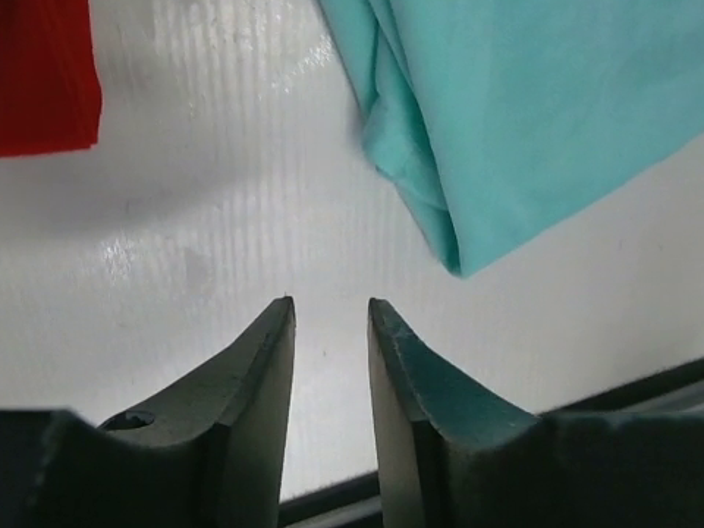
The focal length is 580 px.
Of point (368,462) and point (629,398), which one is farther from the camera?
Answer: point (629,398)
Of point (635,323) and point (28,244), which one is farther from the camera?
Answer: point (635,323)
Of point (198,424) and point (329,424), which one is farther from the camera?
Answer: point (329,424)
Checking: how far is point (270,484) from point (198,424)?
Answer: 3.8 cm
